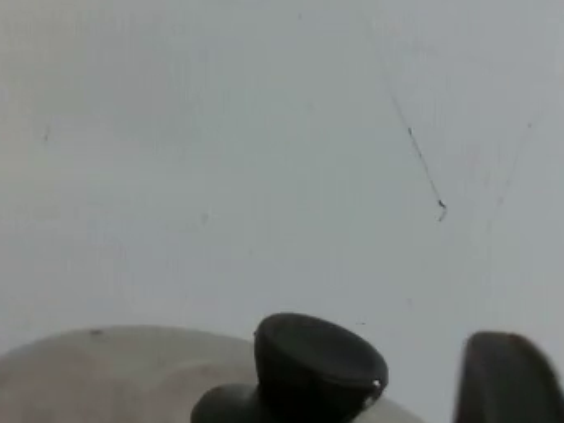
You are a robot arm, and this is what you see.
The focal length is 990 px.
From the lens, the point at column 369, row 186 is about eighteen inches away.
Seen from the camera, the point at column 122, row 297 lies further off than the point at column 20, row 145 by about two inches.
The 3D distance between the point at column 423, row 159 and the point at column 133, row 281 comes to six inches.
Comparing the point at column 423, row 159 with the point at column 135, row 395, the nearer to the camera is the point at column 135, row 395.
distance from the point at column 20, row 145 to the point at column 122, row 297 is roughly three inches
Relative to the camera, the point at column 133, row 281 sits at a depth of sixteen inches.
